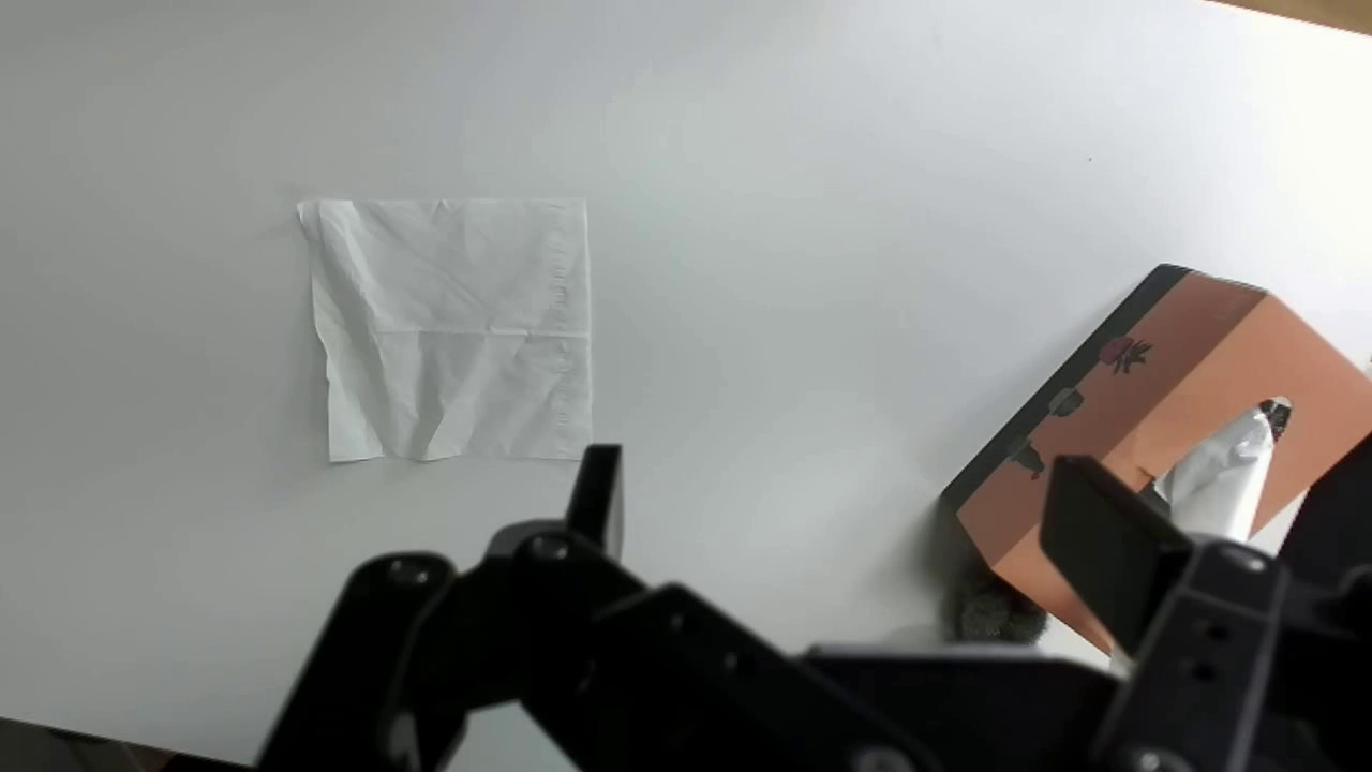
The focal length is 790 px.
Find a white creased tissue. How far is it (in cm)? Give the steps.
Position in the image: (460, 332)
Opposite edges: (315, 331), (589, 327)
Span in the image = √((589 − 315)² + (331 − 327)²) = 274 px
Actual span ≈ 21.6 cm
Distance from the camera = focal length × actual span ÷ span in the image = 790 × 21.6 ÷ 274 = 62.3 cm
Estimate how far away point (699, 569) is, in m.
0.67
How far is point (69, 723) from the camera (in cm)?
74.8
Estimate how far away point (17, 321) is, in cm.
62.6
